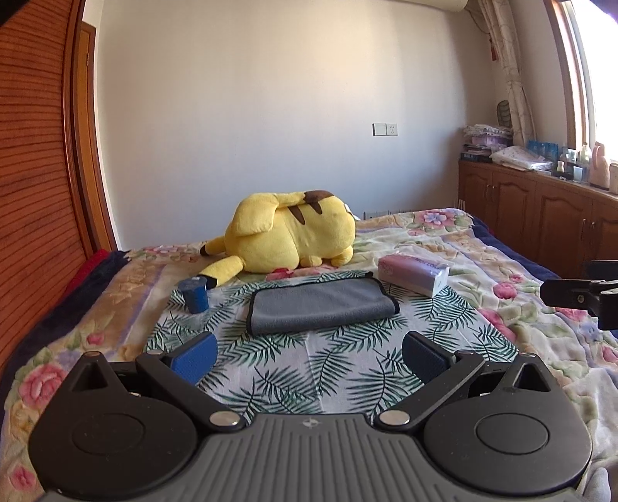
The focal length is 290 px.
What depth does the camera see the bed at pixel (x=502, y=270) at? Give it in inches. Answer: 28.2 inches
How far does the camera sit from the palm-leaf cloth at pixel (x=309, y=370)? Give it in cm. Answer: 42.6 centimeters
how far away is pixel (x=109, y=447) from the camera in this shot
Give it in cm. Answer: 4.1 centimeters
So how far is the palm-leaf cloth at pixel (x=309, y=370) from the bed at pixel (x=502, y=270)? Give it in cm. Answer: 65.3 centimeters
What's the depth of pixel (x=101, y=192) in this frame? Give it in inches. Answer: 58.0 inches
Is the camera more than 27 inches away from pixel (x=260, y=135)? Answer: yes
